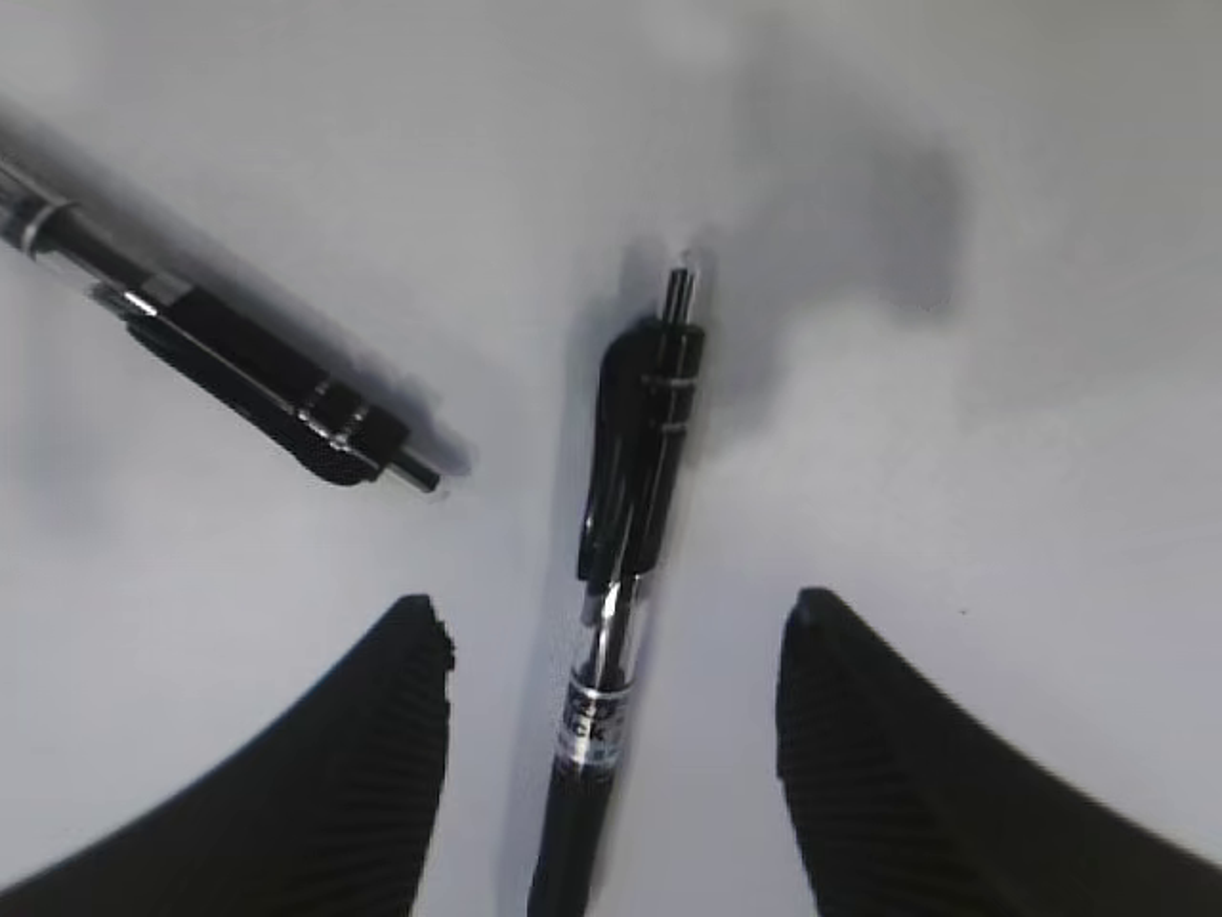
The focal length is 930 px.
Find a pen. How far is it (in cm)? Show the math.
Position in the image: (346, 438)
Edges: (184, 373), (230, 305)
Span in the image = sqrt((230 - 184)^2 + (373 - 305)^2) = 82 px
Physical span ≈ 1.4 cm
Depth = focal length * physical span / span in the image = 930 * 1.4 / 82 = 15.9 cm
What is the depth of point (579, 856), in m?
0.18
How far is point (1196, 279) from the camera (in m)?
0.15
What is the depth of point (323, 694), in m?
0.09
